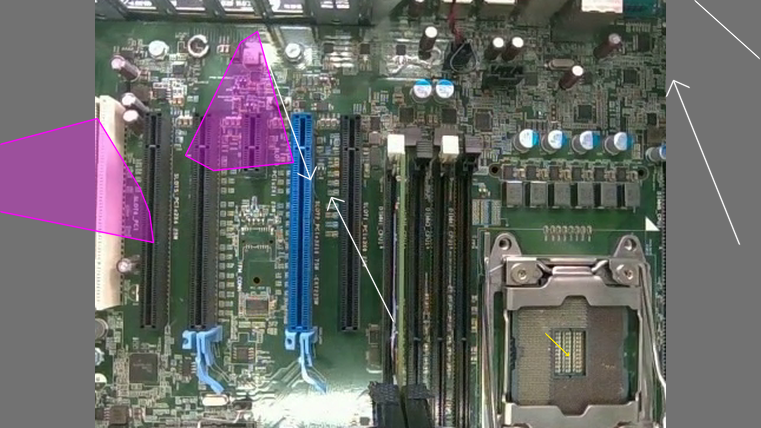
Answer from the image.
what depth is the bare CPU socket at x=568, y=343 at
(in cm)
20.1
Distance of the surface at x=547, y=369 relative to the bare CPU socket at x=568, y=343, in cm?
1.5
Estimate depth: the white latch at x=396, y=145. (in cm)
18.7
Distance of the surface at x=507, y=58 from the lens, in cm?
20.4
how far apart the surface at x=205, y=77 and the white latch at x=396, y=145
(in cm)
9.1
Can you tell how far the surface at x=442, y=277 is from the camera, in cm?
20.1
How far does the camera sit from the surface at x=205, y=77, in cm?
20.3
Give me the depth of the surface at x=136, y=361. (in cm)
19.5
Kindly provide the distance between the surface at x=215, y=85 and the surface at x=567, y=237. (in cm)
16.9
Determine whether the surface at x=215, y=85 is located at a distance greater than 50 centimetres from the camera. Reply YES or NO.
NO
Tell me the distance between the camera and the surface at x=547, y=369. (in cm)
20.0
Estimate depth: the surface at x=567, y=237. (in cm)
20.6
